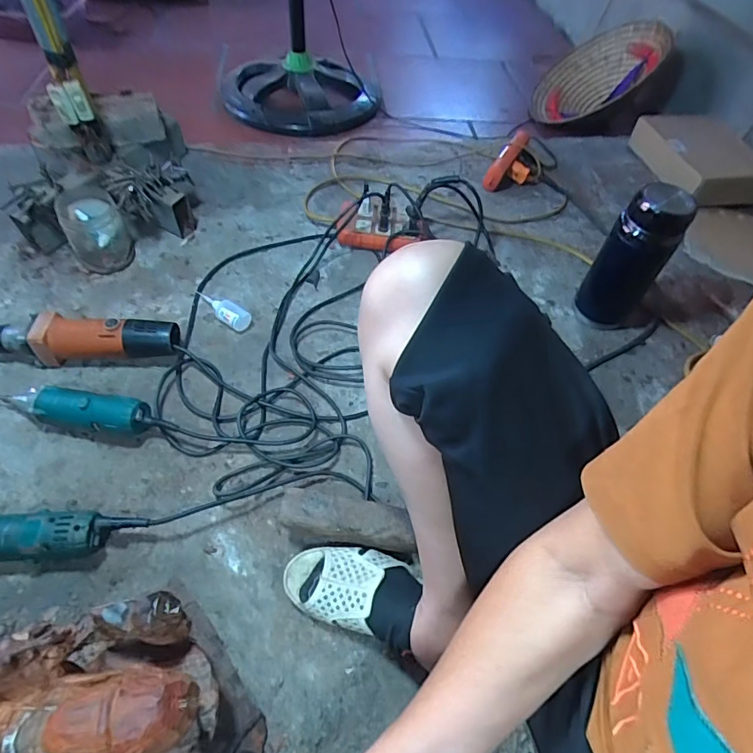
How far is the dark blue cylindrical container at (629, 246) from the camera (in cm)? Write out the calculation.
Endpoints: (677, 187), (589, 321)
Actual size ≈ 26.5 cm
Size in pixels = √((677 − 589)² + (321 − 187)²) = 160 px
Focal length ≈ 470 px
Depth = focal length × actual size ÷ size in pixels = 470 × 26.5 ÷ 160 = 77.8 cm
